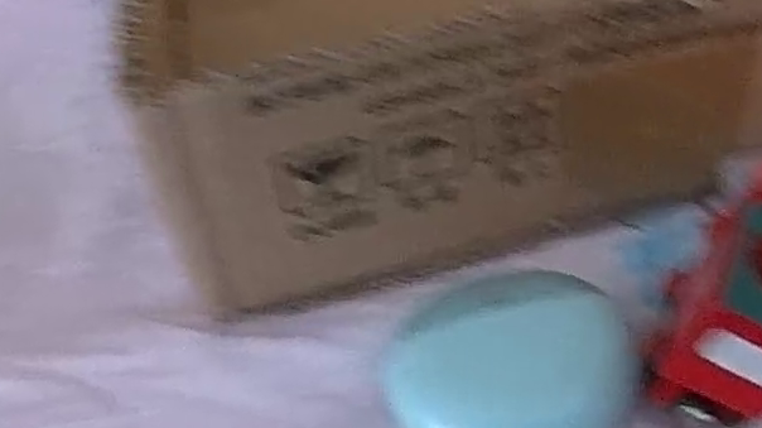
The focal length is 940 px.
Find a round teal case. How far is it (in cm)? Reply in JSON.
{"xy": [510, 370], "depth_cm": 20.9}
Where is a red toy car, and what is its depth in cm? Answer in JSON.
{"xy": [741, 342], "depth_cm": 18.5}
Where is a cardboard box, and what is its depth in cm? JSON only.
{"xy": [419, 86], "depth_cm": 20.2}
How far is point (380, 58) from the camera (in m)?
0.192
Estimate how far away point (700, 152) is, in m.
0.249
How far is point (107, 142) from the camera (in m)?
0.288
